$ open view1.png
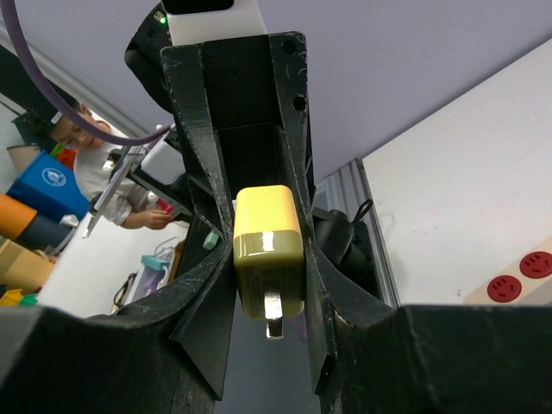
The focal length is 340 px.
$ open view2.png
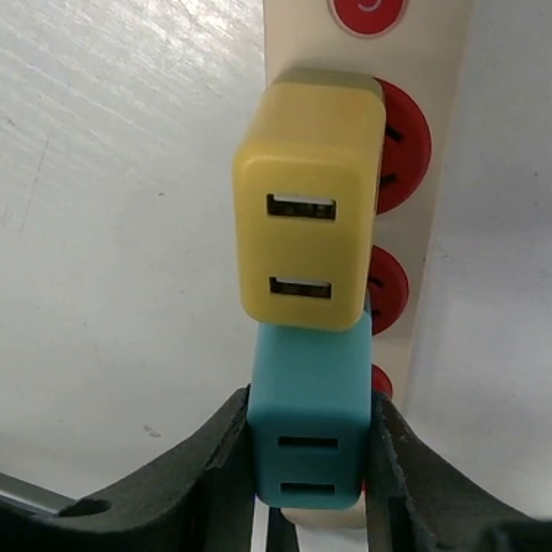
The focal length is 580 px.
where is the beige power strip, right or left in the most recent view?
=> Right.
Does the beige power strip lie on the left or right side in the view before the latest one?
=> Right.
